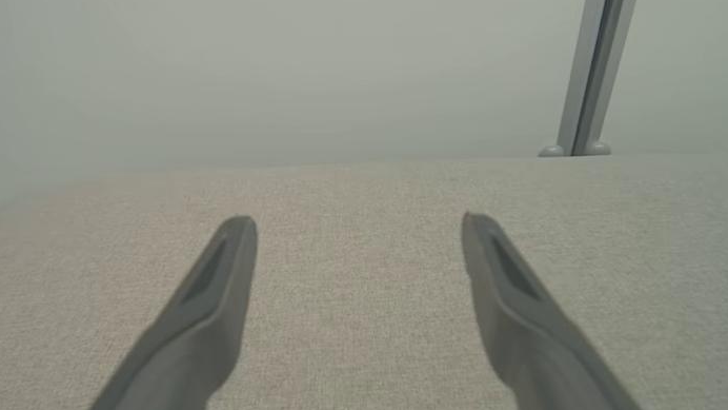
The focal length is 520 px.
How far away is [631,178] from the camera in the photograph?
446 mm

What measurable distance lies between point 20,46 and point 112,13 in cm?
13.1

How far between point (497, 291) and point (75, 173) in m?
0.80

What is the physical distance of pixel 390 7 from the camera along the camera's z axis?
0.67 m

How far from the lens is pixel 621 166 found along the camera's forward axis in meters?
0.47

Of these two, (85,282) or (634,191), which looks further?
(634,191)

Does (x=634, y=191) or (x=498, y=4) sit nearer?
(x=634, y=191)

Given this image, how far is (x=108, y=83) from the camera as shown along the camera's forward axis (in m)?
0.69

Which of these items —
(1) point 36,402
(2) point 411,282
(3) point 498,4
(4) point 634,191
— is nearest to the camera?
(1) point 36,402

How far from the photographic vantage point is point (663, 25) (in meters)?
0.71

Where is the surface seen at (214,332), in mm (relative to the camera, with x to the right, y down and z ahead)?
(-24, 21, 84)

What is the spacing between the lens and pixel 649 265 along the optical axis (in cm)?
34.0

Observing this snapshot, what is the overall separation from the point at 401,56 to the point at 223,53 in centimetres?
24.0

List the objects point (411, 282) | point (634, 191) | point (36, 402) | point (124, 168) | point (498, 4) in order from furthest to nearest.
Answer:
point (124, 168) > point (498, 4) > point (634, 191) > point (411, 282) > point (36, 402)

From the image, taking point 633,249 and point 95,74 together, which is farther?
point 95,74

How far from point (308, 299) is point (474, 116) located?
0.52 metres

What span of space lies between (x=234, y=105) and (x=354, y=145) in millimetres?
181

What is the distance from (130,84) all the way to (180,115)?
7.4 centimetres

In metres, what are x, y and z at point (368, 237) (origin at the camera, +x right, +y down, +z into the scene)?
(0.004, 0.024, 0.374)

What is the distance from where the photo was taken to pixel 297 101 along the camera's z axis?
72.6cm

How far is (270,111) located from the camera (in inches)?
28.70

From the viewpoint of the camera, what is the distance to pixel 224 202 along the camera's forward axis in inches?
16.96

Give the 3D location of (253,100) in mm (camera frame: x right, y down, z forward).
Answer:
(-155, -146, 719)
